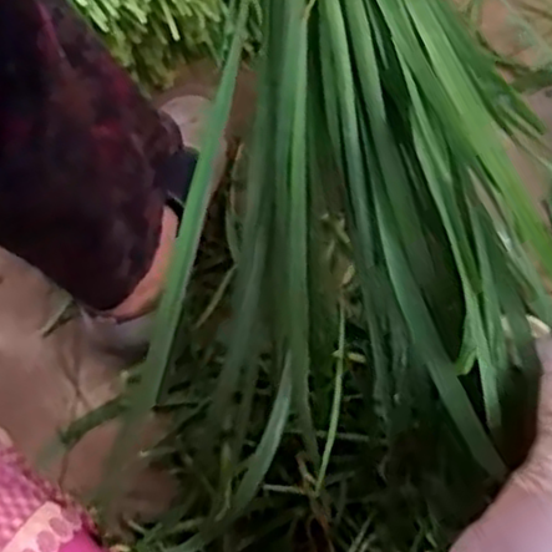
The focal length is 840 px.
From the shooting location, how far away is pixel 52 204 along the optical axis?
47.0 centimetres

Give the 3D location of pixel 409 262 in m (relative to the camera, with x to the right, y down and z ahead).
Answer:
(0.052, -0.006, 0.326)

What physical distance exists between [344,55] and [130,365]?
44.8cm

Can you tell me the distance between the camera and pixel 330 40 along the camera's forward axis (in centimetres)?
30.3

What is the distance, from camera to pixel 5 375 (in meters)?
0.717

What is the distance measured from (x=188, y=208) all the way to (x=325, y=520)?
0.904ft

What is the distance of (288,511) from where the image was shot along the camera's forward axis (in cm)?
65.7

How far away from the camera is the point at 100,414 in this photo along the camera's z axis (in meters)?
0.705

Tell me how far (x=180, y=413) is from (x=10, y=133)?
340 mm

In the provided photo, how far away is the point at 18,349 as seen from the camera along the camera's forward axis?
71.0 centimetres

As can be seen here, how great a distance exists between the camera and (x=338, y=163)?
324 mm

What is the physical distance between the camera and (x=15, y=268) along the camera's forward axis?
74.5 centimetres

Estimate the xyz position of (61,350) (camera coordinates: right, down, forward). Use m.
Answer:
(-0.175, 0.060, 0.718)

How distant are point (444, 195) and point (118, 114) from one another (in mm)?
311

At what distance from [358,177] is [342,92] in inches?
1.32

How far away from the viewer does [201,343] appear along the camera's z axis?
703mm

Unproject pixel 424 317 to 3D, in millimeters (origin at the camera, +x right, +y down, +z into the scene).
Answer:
(59, 16, 330)
